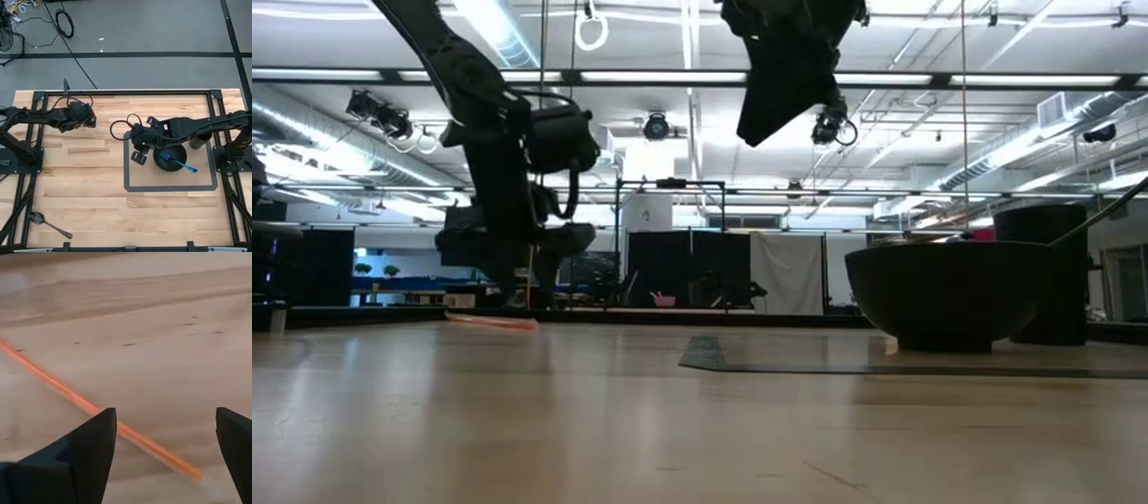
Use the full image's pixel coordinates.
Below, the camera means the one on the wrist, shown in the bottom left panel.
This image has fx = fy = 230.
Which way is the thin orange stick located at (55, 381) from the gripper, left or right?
left
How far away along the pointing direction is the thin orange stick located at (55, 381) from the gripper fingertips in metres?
0.046
